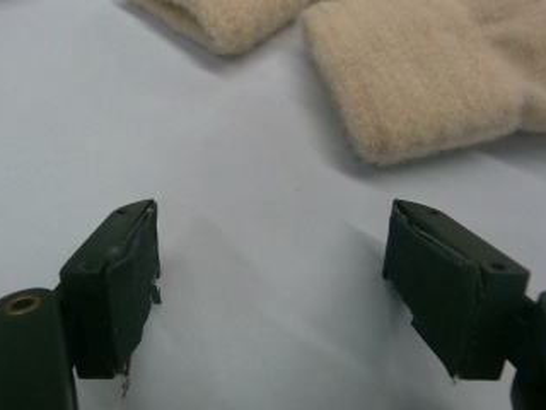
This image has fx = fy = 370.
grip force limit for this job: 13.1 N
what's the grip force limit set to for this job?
the grip force limit is 13.1 N.
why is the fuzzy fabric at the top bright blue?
it isn't blue, the fuzzy fabric is beige.
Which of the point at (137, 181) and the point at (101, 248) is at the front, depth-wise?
The point at (101, 248)
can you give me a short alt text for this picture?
a robot gripper with open fingers over a pale surface, with fuzzy fabric items at the top.
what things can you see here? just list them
two dark gripper fingers, beige fuzzy fabric, a pale surface
